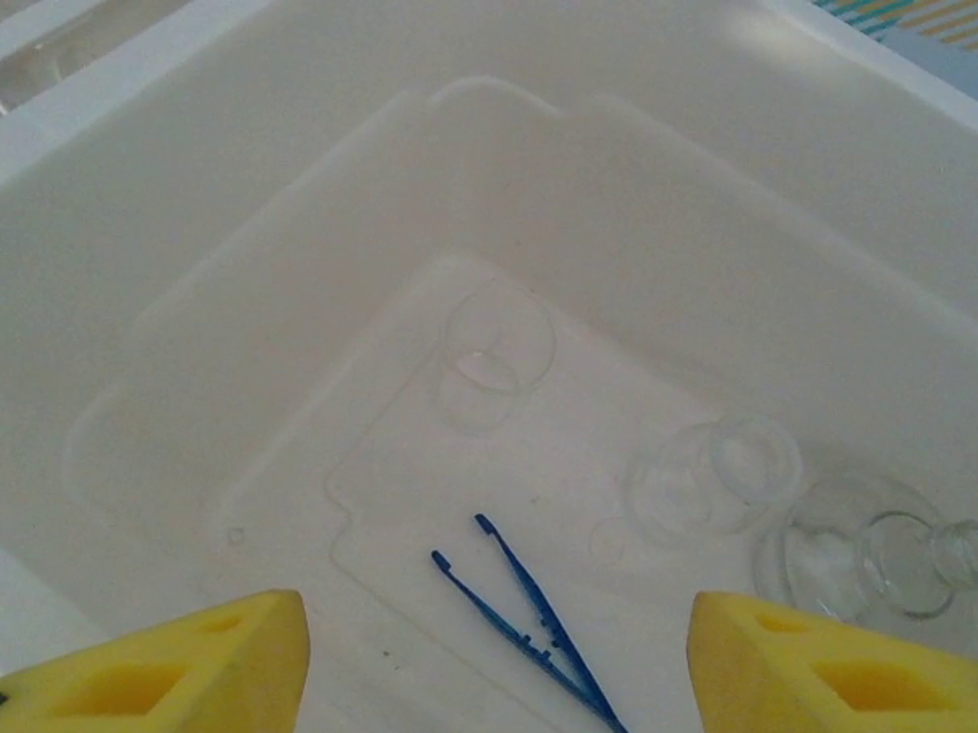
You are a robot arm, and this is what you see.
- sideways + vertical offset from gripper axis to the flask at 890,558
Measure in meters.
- 0.148 m right / 0.088 m down
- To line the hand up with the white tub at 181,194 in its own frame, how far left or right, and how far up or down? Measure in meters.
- 0.081 m left / 0.046 m up
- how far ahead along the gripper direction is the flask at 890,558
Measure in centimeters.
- 11.5 cm
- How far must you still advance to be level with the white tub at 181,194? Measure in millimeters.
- 101 mm
